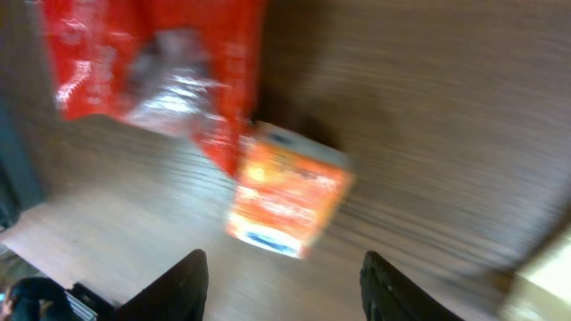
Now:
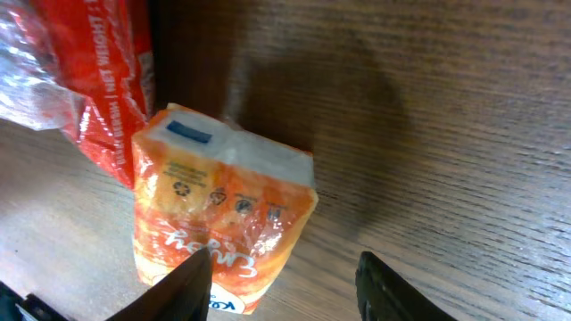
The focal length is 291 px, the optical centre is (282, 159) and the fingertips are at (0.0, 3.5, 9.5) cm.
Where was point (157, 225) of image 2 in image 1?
[259, 191]
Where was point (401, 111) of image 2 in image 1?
[397, 128]
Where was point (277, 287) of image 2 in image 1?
[321, 238]
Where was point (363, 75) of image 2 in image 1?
[376, 110]
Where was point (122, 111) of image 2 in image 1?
[241, 126]
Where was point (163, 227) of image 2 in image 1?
[263, 193]
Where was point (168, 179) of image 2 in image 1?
[272, 163]
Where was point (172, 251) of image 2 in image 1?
[263, 211]
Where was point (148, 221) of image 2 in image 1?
[254, 189]
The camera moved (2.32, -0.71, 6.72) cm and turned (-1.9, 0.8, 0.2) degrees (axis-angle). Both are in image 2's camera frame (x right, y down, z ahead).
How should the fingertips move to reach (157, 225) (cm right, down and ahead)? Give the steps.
Same point in image 1: (259, 191)
Lens distortion: small
Without the rotation = (259, 191) rotated by (1.9, -0.8, -0.2) degrees = (255, 181)
Shift in x = 255 - 157 = 98 px
Pixels from centre = 255 - 282 = -27 px
Depth = (focal length · move right - pixels from centre · move ahead) / shift = (291 · 2.32 - (-27) · 6.72) / 98 = (675.12 - (-181.44)) / 98 = 856.56 / 98 = 8.7 cm
Right of the camera = (x - centre x) · depth / focal length = (157 - 282) · 8.7 / 291 = -3.7 cm
Down from the camera = (y - centre y) · depth / focal length = (225 - 159) · 8.7 / 291 = 2.0 cm
From the fingertips = (right, down, depth) - fingertips = (-3.7, 2.0, 8.7) - (0.0, 3.5, 9.5) = (-3.7, -1.5, -0.8) cm
Between the fingers? maybe
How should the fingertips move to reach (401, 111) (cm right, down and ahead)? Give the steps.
Same point in image 1: (397, 128)
Lens distortion: small
Without the rotation = (397, 128) rotated by (1.9, -0.8, -0.2) degrees = (393, 118)
Shift in x = 393 - 401 = -8 px, too small to triangulate
Depth by eye ≈ 8.1 cm
Right of the camera = (x - centre x) · depth / focal length = (401 - 282) · 8.1 / 291 = 3.3 cm
Down from the camera = (y - centre y) · depth / focal length = (111 - 159) · 8.1 / 291 = -1.3 cm
From the fingertips = (right, down, depth) - fingertips = (3.3, -1.3, 8.1) - (0.0, 3.5, 9.5) = (3.3, -4.8, -1.4) cm
Between the fingers? no
